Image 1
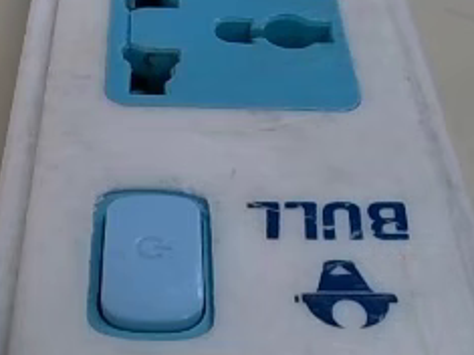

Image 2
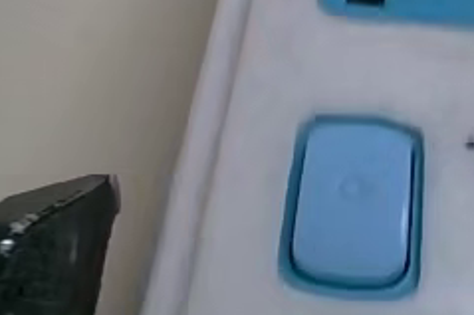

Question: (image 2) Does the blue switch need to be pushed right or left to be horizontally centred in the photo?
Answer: left

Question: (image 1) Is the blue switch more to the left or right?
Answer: left

